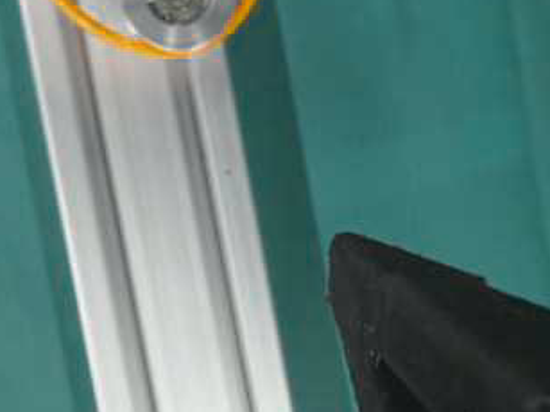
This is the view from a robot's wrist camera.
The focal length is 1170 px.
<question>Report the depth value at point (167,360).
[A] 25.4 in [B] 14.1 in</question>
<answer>B</answer>
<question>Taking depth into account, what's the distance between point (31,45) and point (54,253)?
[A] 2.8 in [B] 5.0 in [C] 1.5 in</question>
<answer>A</answer>
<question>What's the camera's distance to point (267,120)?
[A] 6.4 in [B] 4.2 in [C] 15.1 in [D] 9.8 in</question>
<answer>C</answer>
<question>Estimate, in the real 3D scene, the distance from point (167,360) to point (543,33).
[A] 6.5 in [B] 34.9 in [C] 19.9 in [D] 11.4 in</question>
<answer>A</answer>
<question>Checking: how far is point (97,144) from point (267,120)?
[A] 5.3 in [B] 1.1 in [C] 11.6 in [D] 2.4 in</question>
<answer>D</answer>
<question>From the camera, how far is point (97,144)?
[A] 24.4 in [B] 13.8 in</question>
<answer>B</answer>
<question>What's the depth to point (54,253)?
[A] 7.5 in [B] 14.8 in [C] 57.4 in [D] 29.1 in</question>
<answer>B</answer>
